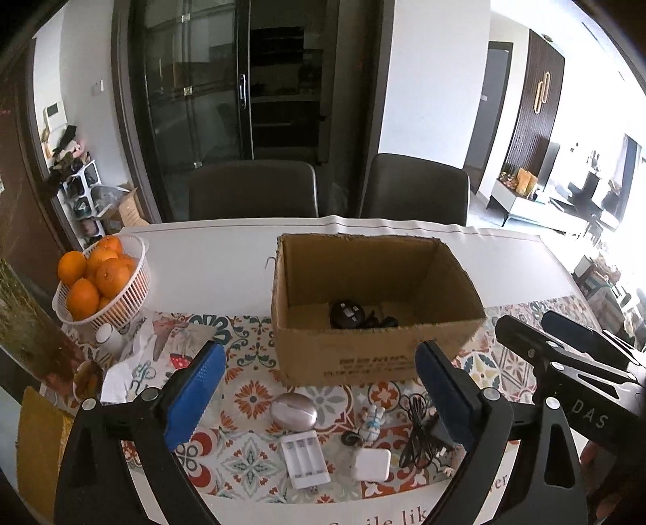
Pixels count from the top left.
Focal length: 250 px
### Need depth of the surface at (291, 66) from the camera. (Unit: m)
roughly 1.803 meters

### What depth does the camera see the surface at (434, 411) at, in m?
roughly 0.297 meters

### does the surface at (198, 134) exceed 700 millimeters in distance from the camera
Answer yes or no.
yes

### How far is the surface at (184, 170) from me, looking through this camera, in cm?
roughly 137.0 centimeters

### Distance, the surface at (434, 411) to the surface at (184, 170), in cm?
roughly 176.2 centimeters

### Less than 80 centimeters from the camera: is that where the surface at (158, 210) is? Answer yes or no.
no

